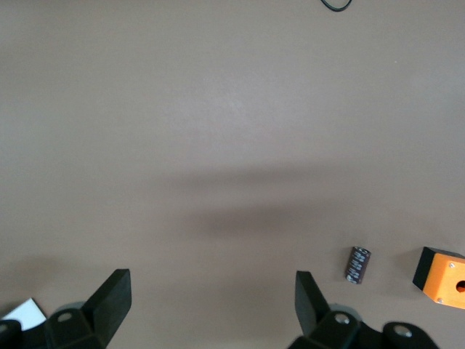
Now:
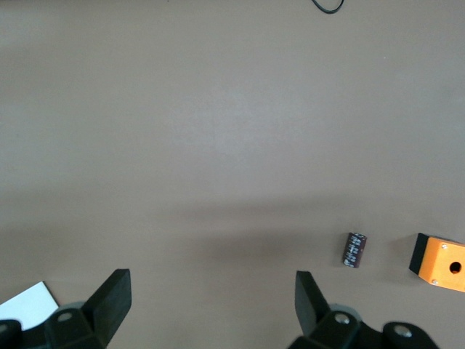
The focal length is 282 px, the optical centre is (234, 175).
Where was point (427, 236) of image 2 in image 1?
[433, 251]
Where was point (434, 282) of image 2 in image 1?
[439, 301]
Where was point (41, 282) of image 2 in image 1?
[30, 299]
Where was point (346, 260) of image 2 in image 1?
[349, 276]
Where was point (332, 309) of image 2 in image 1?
on the gripper
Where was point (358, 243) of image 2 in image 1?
[362, 259]
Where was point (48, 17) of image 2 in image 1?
[21, 12]
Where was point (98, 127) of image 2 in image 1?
[84, 136]
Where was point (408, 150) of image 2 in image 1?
[417, 162]
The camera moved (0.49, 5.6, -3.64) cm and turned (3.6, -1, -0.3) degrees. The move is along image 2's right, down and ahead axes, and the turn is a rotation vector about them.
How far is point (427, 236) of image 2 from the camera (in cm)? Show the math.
In image 1: (433, 251)
Lens distortion: small
Without the rotation = (433, 251) rotated by (-3.6, 1, 0.3) degrees = (444, 273)
Disparity in y = 273 - 236 = 37 px
Pixels from centre = 273 - 175 = 98 px
Depth = (focal length · move down - pixels from centre · move ahead) / disparity = (282 · 5.6 - 98 · (-3.64)) / 37 = (1579.2 - (-356.72)) / 37 = 1935.92 / 37 = 52.3 cm
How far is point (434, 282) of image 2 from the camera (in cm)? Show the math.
In image 1: (439, 301)
Lens distortion: small
Without the rotation = (439, 301) rotated by (-3.6, 1, 0.3) degrees = (452, 326)
Disparity in y = 326 - 282 = 44 px
Pixels from centre = 326 - 175 = 151 px
Depth = (focal length · move down - pixels from centre · move ahead) / disparity = (282 · 5.6 - 151 · (-3.64)) / 44 = (1579.2 - (-549.64)) / 44 = 2128.84 / 44 = 48.4 cm
